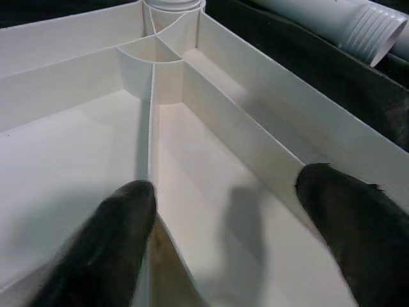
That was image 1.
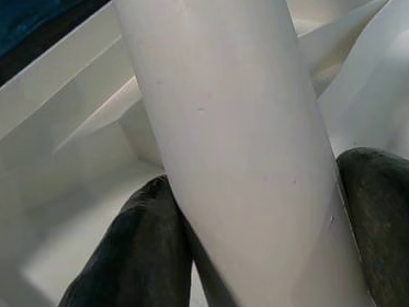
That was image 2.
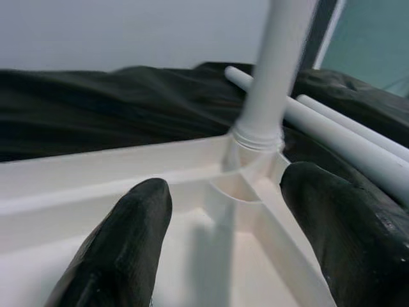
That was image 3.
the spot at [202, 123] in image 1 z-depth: 19 centimetres
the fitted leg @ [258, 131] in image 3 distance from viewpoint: 21 centimetres
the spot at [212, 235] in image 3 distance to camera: 18 centimetres
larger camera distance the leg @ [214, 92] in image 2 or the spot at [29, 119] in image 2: the spot at [29, 119] in image 2
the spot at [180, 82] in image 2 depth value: 8 centimetres
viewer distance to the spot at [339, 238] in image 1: 8 centimetres
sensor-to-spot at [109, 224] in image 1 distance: 7 centimetres
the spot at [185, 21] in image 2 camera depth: 7 centimetres
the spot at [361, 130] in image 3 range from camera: 31 centimetres
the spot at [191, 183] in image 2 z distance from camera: 8 centimetres
